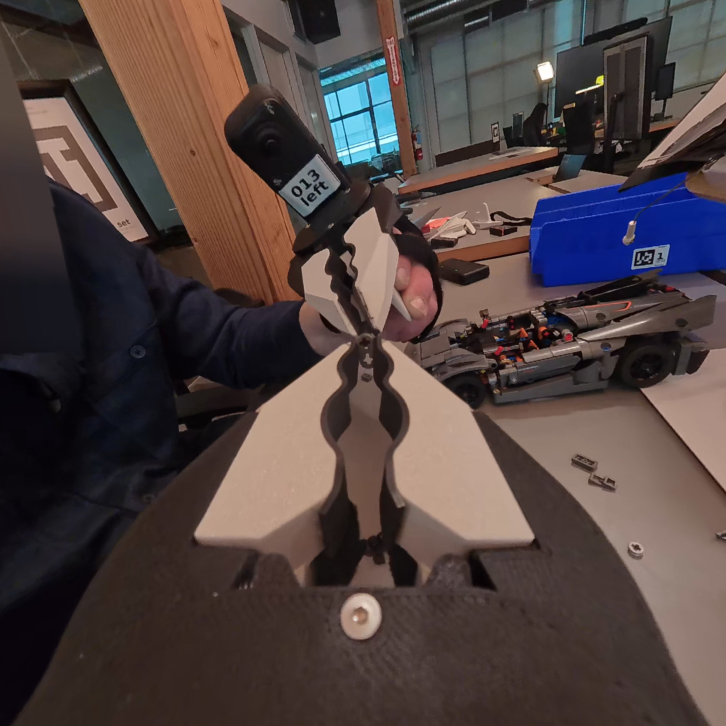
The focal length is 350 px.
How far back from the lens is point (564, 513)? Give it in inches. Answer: 2.6in
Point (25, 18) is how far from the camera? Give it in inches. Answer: 99.8in
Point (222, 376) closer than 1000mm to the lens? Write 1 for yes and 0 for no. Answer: 1
